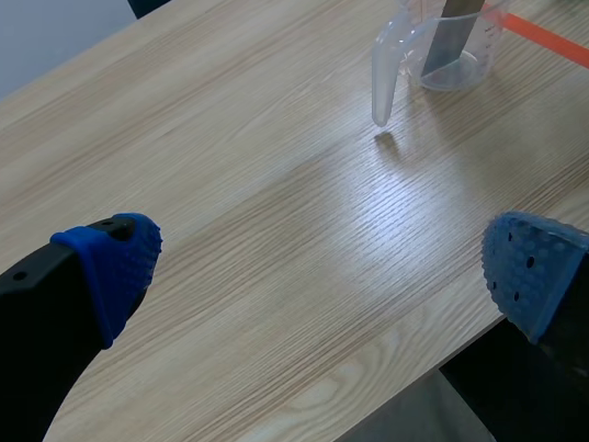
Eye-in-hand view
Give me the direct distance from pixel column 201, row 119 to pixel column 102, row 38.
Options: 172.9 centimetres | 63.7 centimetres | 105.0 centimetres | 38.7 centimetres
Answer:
63.7 centimetres
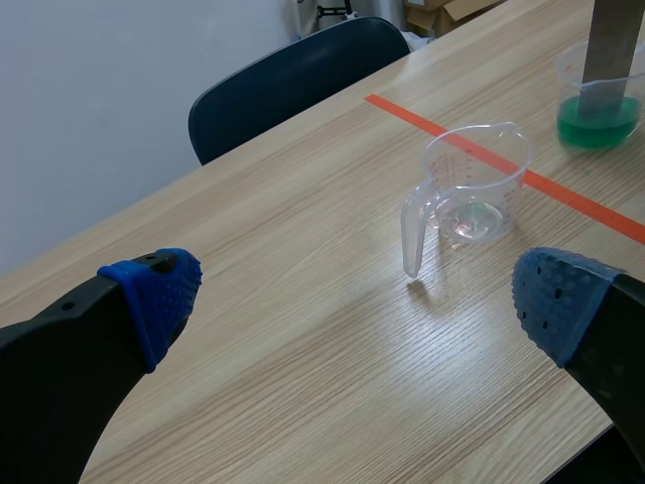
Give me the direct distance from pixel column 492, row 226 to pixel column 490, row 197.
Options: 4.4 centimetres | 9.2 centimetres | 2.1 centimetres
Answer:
4.4 centimetres
